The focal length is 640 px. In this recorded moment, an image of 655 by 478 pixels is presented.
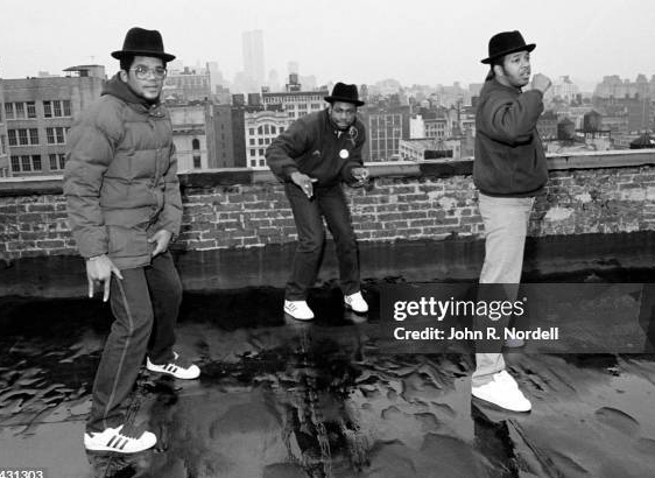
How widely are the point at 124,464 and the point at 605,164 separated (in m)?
5.39

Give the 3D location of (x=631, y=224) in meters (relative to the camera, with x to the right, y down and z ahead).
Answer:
(3.12, -0.15, 6.68)

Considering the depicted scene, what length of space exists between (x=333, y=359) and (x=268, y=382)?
547 mm

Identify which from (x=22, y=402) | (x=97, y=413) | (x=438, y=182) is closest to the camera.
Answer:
(x=97, y=413)

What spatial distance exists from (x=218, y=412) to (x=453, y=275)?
11.1 ft

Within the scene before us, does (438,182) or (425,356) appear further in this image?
(438,182)

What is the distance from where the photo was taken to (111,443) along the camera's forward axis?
3.12m

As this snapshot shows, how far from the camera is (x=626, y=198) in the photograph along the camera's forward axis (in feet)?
21.8

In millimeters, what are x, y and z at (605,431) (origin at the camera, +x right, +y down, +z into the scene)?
(1421, 986, 3332)

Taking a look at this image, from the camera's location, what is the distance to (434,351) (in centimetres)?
445

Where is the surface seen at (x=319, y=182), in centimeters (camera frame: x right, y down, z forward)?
(-6, -45, 509)

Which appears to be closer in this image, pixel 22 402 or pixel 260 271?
pixel 22 402

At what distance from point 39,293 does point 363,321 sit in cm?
302

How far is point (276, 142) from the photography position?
4935mm

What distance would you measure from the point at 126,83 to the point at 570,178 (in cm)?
475

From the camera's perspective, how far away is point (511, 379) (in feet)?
12.1

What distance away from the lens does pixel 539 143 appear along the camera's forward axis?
372cm

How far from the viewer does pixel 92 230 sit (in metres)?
3.01

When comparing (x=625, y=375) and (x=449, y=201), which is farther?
(x=449, y=201)

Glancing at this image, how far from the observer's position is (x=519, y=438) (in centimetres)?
328

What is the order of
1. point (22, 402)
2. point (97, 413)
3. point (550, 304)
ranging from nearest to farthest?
point (97, 413)
point (22, 402)
point (550, 304)

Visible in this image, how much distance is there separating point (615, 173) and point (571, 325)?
246 centimetres

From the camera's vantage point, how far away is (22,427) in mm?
3451
